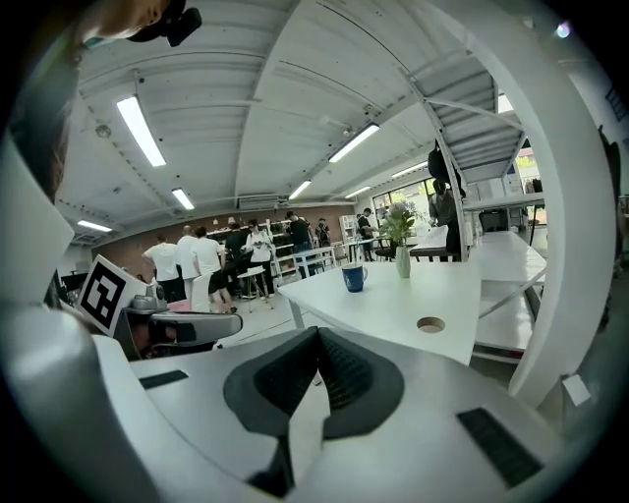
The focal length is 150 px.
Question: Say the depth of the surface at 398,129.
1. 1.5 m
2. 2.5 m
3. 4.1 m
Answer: 2

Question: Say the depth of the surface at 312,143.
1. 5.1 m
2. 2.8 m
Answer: 2

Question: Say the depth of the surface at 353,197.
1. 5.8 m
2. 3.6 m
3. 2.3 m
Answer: 1

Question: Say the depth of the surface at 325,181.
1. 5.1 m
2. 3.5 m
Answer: 1

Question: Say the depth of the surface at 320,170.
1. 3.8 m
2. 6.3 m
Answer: 1

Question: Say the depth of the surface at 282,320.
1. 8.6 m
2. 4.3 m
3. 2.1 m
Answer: 3

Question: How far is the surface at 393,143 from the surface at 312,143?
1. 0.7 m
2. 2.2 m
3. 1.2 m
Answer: 2

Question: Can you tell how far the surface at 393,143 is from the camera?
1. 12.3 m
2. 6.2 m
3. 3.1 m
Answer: 3

